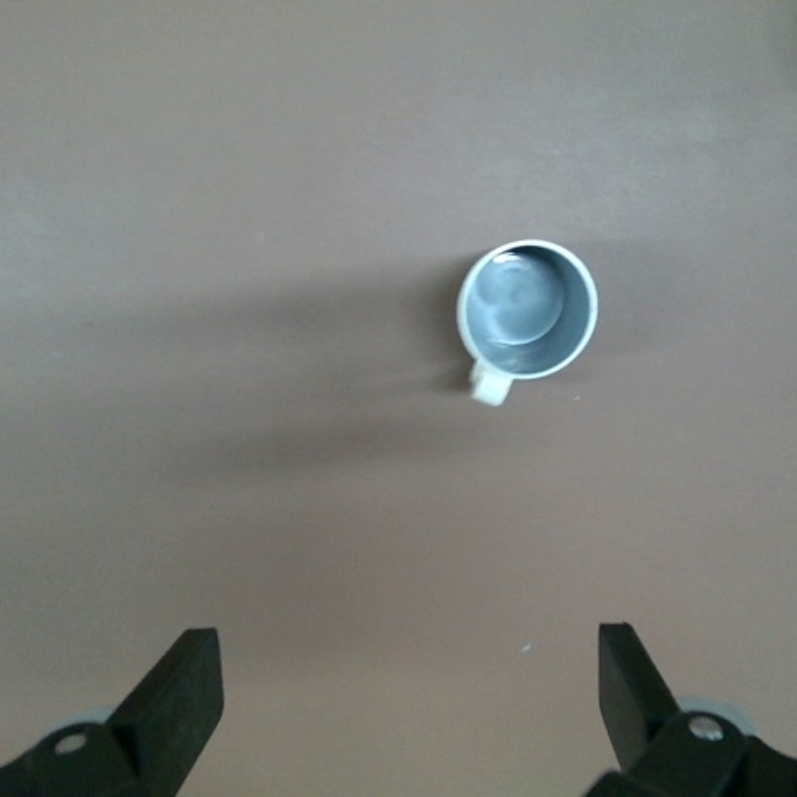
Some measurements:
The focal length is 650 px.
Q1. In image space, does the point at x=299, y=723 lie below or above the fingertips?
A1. below

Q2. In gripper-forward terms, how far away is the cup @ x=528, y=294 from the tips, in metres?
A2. about 0.323 m

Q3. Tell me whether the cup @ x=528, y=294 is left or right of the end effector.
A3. right

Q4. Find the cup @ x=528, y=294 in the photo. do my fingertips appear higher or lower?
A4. lower

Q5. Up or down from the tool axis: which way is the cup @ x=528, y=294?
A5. up

